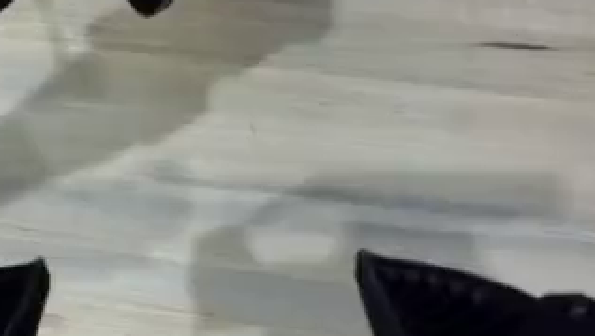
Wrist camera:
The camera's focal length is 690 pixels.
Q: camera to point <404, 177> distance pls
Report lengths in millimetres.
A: Somewhere near 504 mm.
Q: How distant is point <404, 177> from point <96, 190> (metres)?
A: The distance is about 0.221 m.
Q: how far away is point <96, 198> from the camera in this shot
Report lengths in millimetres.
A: Estimated at 486 mm.
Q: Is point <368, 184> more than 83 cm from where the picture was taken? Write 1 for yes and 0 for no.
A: 0
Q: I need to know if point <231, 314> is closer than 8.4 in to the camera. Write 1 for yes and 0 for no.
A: 0
